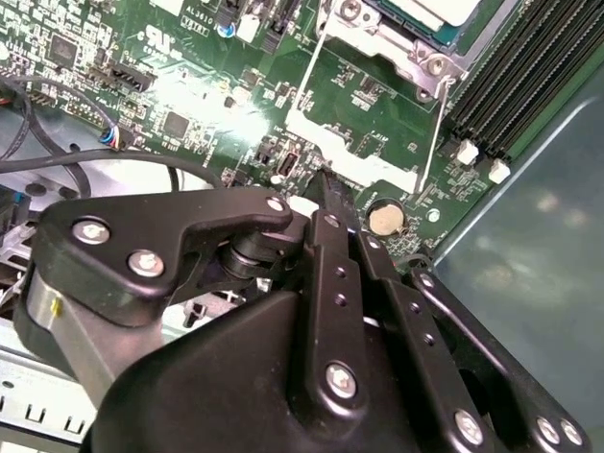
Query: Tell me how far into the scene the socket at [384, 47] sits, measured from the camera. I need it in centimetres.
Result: Around 16.8 cm
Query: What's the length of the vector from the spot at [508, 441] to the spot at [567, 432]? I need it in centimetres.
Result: Around 1.4 cm
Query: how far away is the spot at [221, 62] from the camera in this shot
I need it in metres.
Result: Around 0.177 m
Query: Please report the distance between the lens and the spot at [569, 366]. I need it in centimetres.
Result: Around 26.6 cm
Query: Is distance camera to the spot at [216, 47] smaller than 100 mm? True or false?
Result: False
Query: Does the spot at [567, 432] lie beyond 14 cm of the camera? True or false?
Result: False
